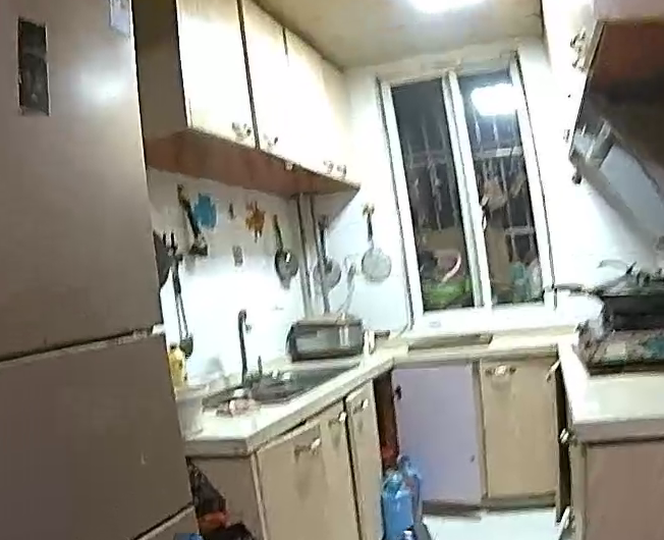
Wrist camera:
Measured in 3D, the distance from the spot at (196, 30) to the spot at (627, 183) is 1.62 meters.
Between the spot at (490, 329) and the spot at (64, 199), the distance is 2.58 meters.
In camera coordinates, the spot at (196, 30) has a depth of 1.90 meters.
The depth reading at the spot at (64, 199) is 0.94 meters.
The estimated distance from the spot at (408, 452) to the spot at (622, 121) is 1.80 meters.
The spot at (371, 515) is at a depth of 2.34 meters.
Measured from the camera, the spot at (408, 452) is 2.86 meters away.
